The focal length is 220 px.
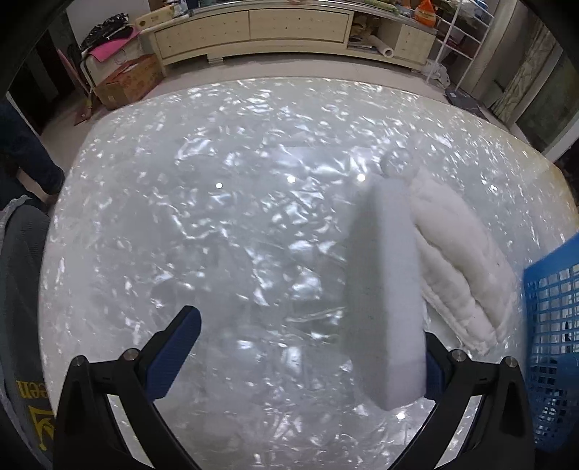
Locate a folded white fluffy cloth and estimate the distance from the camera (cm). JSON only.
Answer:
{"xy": [460, 260], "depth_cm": 11.6}

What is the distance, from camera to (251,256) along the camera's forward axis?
136mm

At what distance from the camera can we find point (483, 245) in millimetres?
122

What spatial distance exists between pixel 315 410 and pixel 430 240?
128 millimetres

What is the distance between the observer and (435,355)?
0.066 m

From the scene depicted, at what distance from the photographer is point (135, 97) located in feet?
2.579

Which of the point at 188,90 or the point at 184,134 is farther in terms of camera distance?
the point at 188,90

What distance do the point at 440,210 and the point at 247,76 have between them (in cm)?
116.0

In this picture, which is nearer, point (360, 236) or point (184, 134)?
point (360, 236)

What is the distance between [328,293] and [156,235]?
12.4 cm

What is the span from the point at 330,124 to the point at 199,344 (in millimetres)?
201

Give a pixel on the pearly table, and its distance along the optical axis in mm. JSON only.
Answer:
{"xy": [216, 235], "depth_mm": 139}

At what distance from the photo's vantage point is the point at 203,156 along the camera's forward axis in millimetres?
161

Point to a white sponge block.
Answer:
(387, 289)

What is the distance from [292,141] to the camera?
16.9 cm

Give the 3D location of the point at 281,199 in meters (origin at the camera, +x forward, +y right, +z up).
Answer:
(0.150, -0.007, 0.029)

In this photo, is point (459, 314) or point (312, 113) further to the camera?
point (312, 113)

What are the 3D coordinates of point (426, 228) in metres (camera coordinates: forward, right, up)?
(0.124, 0.086, 0.009)

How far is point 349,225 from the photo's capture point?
14.6 cm

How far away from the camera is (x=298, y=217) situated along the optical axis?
14.6 cm
